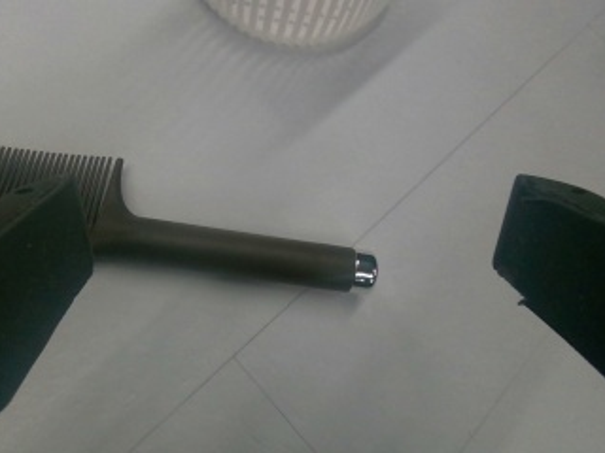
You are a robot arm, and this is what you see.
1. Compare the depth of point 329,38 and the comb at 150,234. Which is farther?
point 329,38
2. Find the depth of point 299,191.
19.5 cm
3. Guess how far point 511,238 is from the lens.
8.7 cm
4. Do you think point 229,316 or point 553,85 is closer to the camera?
point 229,316
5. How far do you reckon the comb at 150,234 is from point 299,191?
7.2 cm
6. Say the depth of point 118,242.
15.8 cm
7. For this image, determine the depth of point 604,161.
24.7 cm
